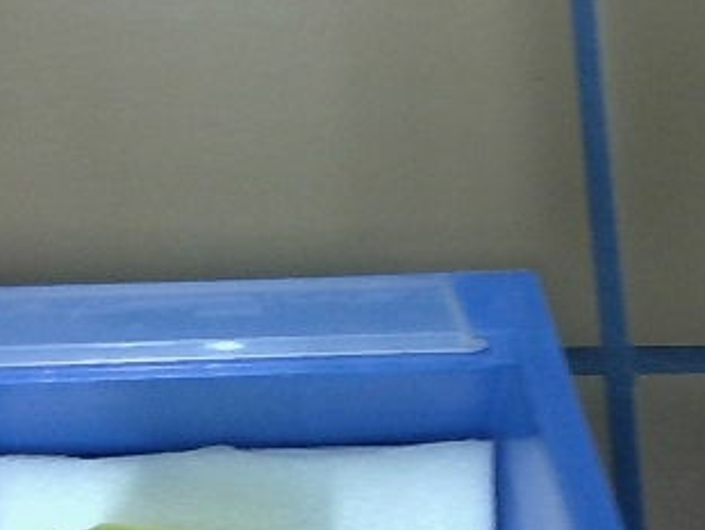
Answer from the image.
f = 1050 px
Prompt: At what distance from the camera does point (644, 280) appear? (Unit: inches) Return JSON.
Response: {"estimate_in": 15}

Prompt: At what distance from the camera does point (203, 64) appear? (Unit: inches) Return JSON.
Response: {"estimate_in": 15}

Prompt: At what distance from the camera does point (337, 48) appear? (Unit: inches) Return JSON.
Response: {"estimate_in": 16}

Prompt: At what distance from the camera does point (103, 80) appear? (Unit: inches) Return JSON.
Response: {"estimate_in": 15}

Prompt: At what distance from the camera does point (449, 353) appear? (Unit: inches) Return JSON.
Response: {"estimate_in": 12}

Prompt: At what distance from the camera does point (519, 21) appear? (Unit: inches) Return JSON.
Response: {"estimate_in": 16}

